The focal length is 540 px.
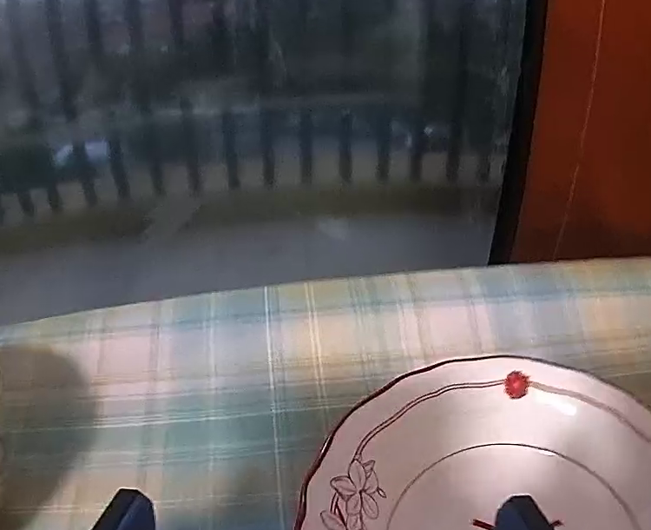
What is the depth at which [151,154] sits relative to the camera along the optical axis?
1.501 ft

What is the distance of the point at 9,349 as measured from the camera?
0.916 feet

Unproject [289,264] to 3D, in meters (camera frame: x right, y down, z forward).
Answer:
(-0.037, -0.001, 0.547)

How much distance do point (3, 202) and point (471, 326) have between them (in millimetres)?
442

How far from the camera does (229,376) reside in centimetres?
26.6

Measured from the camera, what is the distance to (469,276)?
319mm

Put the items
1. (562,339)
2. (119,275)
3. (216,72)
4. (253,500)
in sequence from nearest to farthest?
(253,500), (562,339), (216,72), (119,275)

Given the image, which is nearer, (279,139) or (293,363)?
(293,363)

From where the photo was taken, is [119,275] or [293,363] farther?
[119,275]

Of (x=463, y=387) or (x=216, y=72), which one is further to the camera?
(x=216, y=72)

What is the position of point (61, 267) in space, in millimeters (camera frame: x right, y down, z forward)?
(-274, -6, 508)

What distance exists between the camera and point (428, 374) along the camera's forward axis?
0.23 meters

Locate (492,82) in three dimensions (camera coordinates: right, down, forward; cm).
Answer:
(15.0, -17.0, 45.2)

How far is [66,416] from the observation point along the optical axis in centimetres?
24.3

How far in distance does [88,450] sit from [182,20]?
1.096 ft

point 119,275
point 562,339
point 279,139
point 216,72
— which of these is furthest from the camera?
point 119,275

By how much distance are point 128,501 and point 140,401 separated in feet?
0.56

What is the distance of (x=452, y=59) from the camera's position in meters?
0.44

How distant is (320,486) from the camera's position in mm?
180

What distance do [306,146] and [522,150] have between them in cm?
19.3

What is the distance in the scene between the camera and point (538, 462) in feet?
0.70

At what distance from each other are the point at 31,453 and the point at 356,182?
36.8 centimetres

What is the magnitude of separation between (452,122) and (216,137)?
8.37 inches
